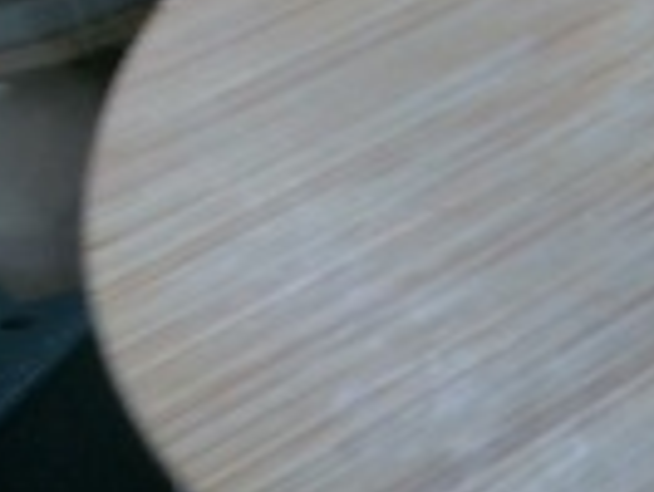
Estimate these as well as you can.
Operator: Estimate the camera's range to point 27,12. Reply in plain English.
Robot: Close to 0.099 m.
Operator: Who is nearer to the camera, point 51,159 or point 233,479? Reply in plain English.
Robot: I'd say point 233,479.
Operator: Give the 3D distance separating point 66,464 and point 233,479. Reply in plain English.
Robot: I get 0.027 m.
